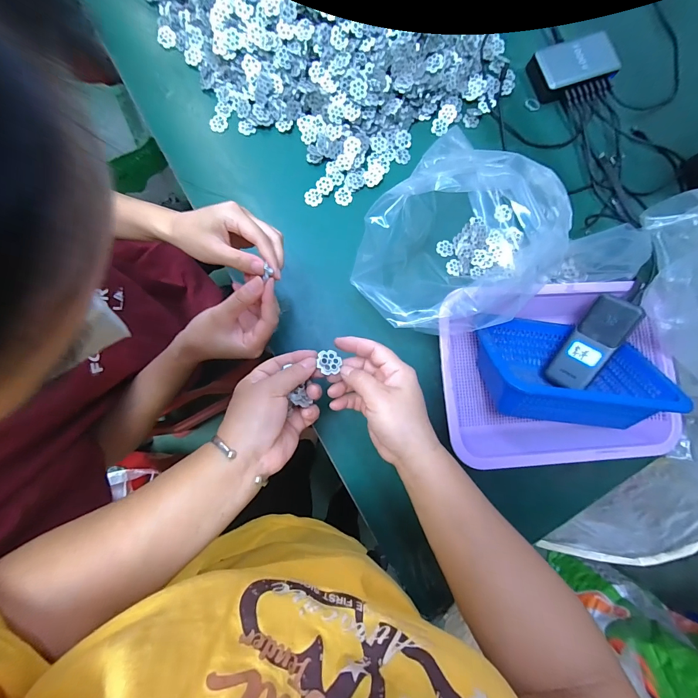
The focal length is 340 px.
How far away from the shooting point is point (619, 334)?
422 mm

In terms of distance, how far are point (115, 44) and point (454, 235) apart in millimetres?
577

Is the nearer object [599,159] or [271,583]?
[271,583]

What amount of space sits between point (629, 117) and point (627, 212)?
0.519 ft

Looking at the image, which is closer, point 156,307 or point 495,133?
point 156,307

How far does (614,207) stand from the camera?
55.0 cm

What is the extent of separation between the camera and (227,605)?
0.178 metres

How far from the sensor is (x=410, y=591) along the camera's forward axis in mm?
455

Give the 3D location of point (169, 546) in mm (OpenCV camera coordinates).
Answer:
(-126, 138, 240)

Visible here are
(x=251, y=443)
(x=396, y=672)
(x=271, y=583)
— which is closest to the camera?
(x=396, y=672)

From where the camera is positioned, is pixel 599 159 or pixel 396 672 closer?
pixel 396 672

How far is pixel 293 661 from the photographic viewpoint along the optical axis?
0.171 m

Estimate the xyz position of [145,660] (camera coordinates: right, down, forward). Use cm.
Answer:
(-8.3, 12.7, 14.0)

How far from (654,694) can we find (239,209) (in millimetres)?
1269

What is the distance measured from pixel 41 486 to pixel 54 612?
0.112 metres

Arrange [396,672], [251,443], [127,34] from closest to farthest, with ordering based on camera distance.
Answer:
[396,672] → [251,443] → [127,34]

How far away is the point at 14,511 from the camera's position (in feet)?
0.808

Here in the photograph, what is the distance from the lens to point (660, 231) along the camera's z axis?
1.365ft

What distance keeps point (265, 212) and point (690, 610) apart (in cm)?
161.7

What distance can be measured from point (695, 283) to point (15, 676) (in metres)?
0.664

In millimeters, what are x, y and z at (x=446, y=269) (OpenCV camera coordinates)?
(146, -120, 516)

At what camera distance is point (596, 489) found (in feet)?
1.646

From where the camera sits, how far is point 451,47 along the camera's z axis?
51.1cm
